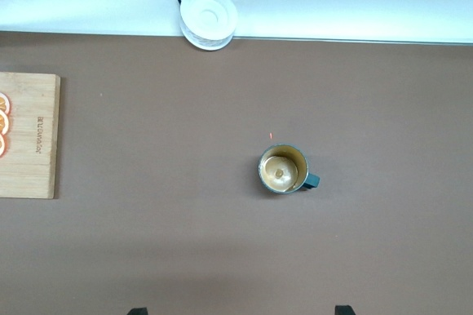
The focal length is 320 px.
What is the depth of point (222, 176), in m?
0.613
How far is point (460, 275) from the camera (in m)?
0.608
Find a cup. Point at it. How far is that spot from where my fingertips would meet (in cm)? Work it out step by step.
Where the fingertips would meet: at (242, 312), depth ~ 16.4 cm
Cup: at (283, 165), depth ~ 61.4 cm
Forward = object depth - fingertip depth = 61.4 - 16.4 = 45.0 cm
Right of the fingertips ~ 5.0 cm
Down from the fingertips ~ -12.2 cm
Distance = sqrt(forward**2 + right**2 + down**2) = sqrt(45.0**2 + 5.0**2 + (-12.2)**2) = 46.9 cm
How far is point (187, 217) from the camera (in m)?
0.608
